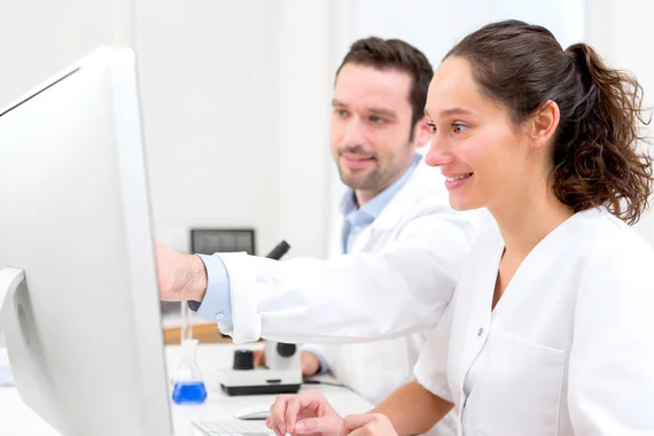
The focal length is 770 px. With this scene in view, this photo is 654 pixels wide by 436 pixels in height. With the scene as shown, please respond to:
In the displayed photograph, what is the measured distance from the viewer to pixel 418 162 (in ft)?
6.99

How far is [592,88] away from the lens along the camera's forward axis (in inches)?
49.2

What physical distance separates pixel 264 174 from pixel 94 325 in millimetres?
3013

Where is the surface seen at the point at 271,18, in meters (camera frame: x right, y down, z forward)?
(-0.27, -0.95, 3.67)

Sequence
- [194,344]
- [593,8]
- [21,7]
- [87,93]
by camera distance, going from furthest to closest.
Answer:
[21,7], [593,8], [194,344], [87,93]

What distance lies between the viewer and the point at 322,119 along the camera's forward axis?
348cm

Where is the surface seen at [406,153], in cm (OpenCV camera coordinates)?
(22, -18, 208)

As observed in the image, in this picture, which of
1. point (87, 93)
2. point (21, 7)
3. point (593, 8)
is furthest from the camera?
point (21, 7)

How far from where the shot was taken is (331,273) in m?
1.40

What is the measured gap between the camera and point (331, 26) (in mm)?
3420

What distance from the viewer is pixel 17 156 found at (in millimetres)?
839

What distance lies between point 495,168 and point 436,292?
0.35m

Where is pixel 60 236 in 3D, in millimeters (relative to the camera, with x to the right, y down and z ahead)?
(-254, 18, 729)

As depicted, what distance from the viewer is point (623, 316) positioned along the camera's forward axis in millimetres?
1020

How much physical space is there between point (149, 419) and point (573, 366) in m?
0.65

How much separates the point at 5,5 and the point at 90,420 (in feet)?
9.42

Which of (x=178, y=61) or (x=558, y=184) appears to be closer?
(x=558, y=184)

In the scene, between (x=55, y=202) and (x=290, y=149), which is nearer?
(x=55, y=202)

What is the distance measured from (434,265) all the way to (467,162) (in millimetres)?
329

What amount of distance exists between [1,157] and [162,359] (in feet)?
1.34

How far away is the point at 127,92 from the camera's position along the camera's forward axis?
62 cm

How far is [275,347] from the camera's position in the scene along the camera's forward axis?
5.62ft

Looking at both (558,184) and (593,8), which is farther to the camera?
(593,8)
